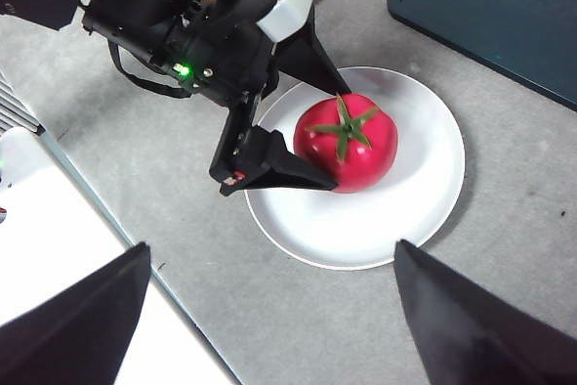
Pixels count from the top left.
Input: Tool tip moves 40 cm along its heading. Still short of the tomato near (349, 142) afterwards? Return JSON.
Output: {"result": false}
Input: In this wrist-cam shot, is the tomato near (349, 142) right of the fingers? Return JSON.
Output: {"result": true}
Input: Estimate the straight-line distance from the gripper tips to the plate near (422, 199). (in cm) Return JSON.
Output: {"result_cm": 25.9}
